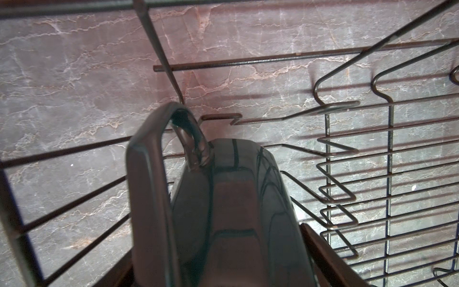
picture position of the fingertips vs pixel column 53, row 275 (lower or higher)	Higher
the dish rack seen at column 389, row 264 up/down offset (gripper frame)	16.9 centimetres down
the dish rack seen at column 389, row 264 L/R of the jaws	Right
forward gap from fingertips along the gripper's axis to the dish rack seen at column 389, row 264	7.2 centimetres
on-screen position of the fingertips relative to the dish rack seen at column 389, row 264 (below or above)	Above
